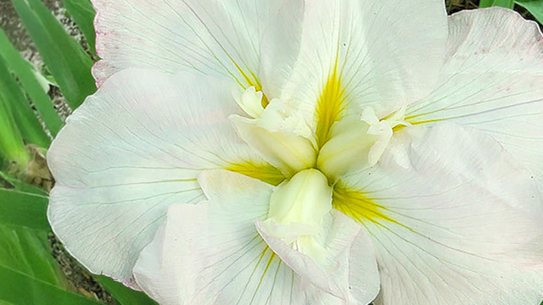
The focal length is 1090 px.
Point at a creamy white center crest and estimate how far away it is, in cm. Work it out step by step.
Location: (307, 157)
Edge pixels: (240, 136), (375, 163)
Apparent size = sqrt((375 - 240)^2 + (163 - 136)^2) = 138 px
Physical size: about 4.1 cm
Distance from the camera = focal length * physical size / apparent size = 1090 * 4.1 / 138 = 32.4 cm
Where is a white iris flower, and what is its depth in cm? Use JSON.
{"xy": [314, 149], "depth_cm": 33.1}
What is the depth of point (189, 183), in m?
0.316
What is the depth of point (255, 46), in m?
0.322
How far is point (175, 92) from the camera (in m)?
0.311
